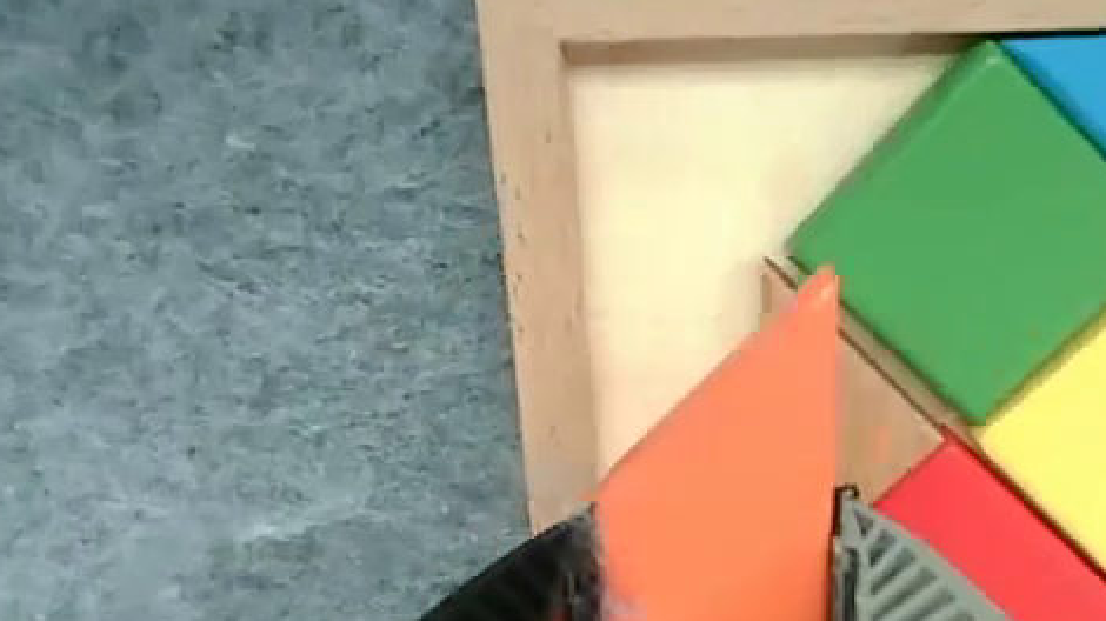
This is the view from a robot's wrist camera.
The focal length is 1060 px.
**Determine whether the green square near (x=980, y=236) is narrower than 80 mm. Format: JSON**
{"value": true}

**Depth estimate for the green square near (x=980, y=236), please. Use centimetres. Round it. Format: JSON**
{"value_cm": 13}

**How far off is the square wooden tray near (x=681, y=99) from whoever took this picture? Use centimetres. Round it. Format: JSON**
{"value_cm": 14}

